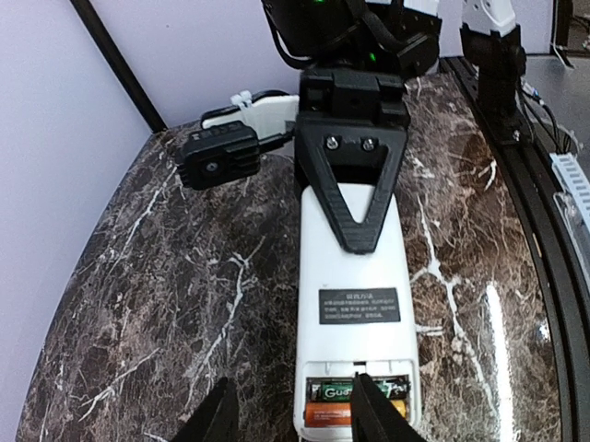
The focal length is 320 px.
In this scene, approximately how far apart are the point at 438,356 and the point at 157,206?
0.482 metres

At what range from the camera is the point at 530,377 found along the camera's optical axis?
19.7cm

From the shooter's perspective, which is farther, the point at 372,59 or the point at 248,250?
the point at 248,250

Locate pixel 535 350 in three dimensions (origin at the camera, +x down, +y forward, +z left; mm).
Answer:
(116, 209, -224)

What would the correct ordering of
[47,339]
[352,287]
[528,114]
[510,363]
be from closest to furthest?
[352,287], [510,363], [528,114], [47,339]

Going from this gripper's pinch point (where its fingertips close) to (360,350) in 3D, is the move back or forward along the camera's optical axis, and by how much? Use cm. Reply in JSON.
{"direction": "forward", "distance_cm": 3.1}

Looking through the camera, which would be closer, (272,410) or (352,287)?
(352,287)

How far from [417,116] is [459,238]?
0.780 feet

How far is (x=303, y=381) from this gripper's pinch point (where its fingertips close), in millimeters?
30

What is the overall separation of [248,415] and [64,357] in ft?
1.069

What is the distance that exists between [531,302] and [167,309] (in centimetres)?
41.4

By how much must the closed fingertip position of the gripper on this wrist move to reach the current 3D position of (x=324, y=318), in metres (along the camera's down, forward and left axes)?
(-0.012, 0.040, -0.014)

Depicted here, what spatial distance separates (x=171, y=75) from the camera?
2.272ft

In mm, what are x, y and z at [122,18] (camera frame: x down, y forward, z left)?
(-481, 570, 391)

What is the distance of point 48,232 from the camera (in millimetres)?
485

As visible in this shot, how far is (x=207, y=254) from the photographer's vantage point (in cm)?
41.2

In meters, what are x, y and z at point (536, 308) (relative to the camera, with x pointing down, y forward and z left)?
(0.082, 0.230, -0.239)

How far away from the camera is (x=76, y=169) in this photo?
0.558 metres

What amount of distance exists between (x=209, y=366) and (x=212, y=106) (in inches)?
25.49

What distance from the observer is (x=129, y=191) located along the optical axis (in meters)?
0.597

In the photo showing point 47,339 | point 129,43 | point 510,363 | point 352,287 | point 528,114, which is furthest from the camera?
point 129,43

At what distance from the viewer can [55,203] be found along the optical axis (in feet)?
1.661

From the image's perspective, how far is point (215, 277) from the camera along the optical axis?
382 millimetres

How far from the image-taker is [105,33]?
587mm

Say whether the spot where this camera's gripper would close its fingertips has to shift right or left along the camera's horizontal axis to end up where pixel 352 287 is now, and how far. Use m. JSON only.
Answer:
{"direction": "right", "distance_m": 0.027}

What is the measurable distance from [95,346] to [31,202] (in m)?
0.306
